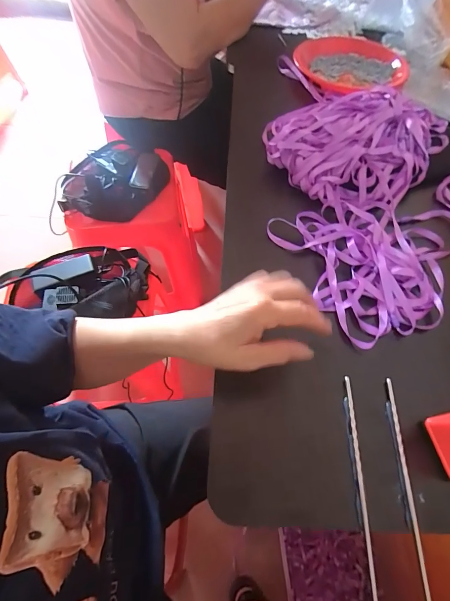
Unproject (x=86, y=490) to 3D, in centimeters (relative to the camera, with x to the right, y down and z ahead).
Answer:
(-11.8, 16.2, 27.8)

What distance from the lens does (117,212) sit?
832 millimetres

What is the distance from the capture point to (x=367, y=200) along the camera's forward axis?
505 millimetres

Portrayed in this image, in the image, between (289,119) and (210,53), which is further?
(210,53)

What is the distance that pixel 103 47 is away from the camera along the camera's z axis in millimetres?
829

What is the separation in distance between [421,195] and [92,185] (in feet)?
2.46

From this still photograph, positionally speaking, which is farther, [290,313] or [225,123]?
[225,123]

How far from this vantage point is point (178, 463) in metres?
0.49

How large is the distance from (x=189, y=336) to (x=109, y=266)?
550 mm

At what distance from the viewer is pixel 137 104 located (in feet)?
2.97

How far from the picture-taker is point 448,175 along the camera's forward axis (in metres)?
0.55

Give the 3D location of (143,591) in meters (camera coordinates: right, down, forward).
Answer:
(-0.086, 0.309, 0.346)

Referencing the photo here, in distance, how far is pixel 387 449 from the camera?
33.8cm

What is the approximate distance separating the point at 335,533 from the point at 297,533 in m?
0.10

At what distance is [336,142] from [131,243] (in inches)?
23.58

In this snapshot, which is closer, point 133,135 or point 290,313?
point 290,313

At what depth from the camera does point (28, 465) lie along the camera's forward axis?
0.24 m

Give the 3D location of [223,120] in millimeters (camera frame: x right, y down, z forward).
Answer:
(-3, -519, 930)

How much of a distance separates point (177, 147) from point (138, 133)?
122mm

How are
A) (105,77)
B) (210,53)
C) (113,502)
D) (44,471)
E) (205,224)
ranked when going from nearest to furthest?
(44,471) → (113,502) → (210,53) → (105,77) → (205,224)

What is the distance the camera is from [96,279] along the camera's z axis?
70.5 centimetres

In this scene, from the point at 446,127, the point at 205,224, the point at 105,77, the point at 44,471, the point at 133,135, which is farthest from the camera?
the point at 205,224

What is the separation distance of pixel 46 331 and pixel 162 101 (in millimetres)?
814
